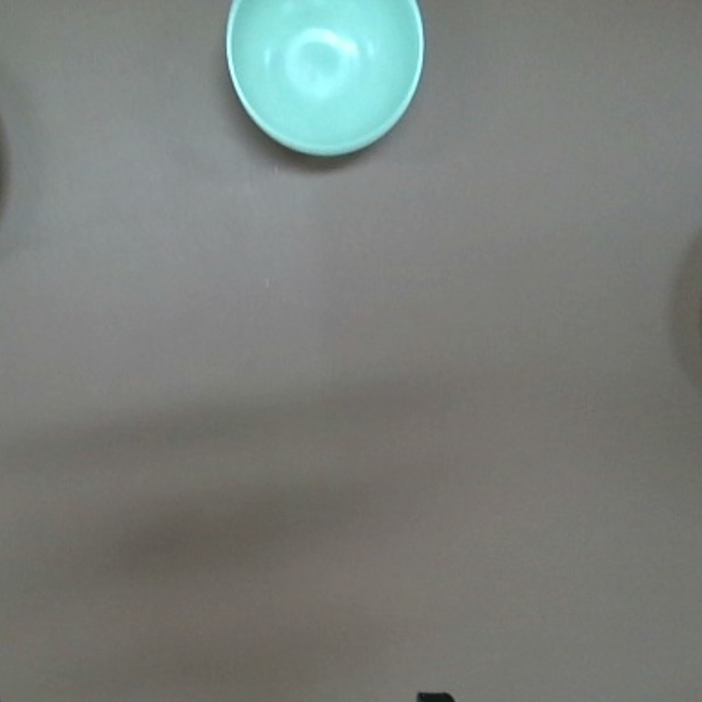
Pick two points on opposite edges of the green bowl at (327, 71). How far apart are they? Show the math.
True size: about 12.9 cm
Opposite edges: (233, 78), (419, 78)
Size in pixels = 419 - 233 = 186 px
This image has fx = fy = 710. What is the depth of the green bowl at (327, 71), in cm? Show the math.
Depth = focal length * true size / size in pixels = 710 * 12.9 / 186 = 49.2 cm
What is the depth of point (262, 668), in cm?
63.7
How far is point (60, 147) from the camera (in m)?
0.525
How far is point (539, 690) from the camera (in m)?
0.660
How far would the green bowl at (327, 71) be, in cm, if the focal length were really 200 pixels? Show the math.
Depth = focal length * true size / size in pixels = 200 * 12.9 / 186 = 13.9 cm
